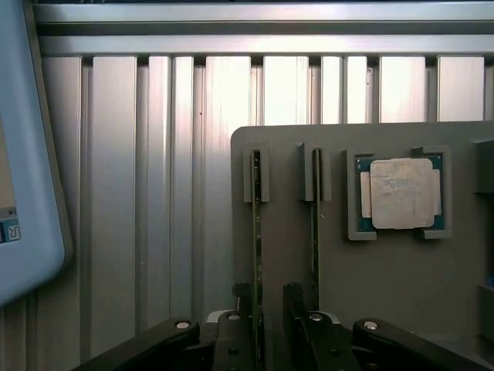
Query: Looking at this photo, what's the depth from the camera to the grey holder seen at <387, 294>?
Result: 19.9 centimeters
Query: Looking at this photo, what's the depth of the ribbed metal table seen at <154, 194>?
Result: 21.1 centimeters
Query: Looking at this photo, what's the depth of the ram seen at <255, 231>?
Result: 17.9 centimeters
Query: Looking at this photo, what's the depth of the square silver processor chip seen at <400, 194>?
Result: 18.6 centimeters
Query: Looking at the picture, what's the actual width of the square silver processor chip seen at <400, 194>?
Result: 4.1 centimeters
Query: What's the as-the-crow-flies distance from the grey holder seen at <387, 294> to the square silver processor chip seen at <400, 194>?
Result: 6.7 centimeters
